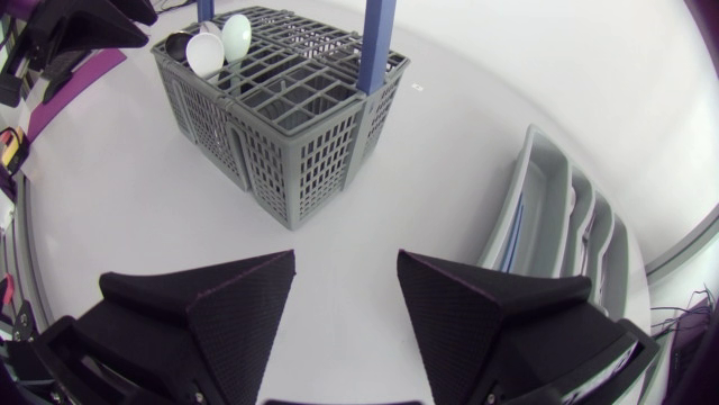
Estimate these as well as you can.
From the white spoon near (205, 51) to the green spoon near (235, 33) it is 0.026 metres.
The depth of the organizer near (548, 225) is 0.245 metres.
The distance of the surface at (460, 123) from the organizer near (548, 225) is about 0.203 metres.
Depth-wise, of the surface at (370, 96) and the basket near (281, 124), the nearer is the basket near (281, 124).
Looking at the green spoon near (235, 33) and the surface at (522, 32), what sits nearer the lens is the green spoon near (235, 33).
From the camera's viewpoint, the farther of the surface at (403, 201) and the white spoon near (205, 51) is the surface at (403, 201).
